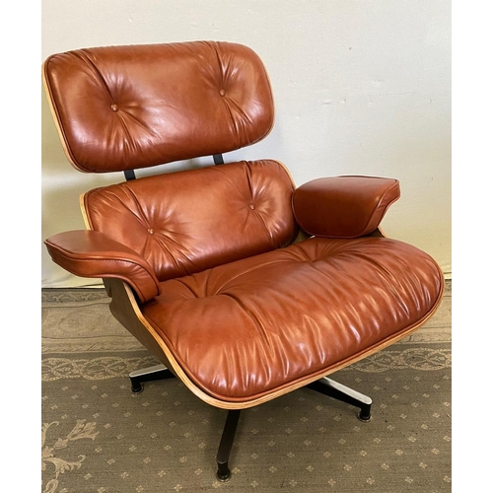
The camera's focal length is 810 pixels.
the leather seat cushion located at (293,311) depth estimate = 1.62 meters
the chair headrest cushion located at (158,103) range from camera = 1.96 meters
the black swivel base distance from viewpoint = 1.80 meters
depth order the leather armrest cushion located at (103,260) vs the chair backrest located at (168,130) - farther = the chair backrest
